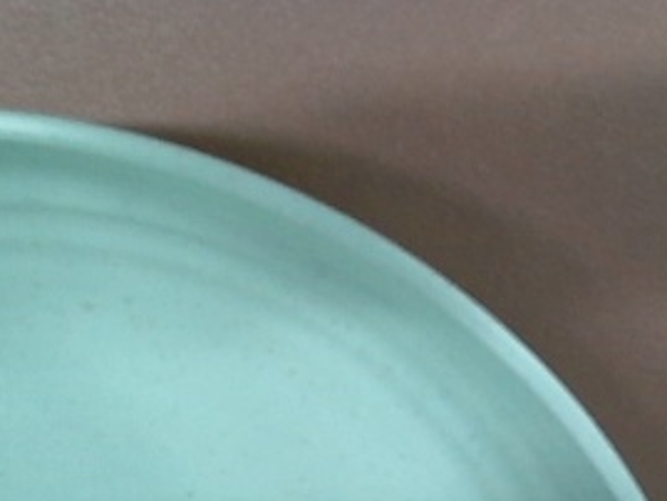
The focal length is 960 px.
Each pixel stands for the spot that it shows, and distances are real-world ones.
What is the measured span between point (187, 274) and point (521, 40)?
0.186ft

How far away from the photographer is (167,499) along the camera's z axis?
147 mm

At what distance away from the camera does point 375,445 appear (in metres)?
0.142

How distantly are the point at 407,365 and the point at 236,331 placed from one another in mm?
25

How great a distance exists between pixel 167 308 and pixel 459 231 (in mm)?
43

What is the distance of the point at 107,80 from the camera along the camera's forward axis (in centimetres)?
14.0

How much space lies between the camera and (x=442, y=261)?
0.464 feet

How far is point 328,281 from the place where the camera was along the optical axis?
0.130 meters

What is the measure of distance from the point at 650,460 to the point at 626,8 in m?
0.068

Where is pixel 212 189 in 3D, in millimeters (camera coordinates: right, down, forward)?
(-15, -7, 125)

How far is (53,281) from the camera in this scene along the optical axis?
0.140 meters

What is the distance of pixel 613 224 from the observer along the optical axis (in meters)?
0.139

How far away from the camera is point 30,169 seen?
128 mm

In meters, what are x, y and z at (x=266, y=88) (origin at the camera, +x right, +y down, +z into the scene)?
(-0.009, -0.022, 0.138)

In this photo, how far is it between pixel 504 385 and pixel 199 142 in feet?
0.180

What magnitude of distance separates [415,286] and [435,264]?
21 millimetres

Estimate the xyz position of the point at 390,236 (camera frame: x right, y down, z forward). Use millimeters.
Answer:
(9, -2, 141)

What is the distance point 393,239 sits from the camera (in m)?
0.141
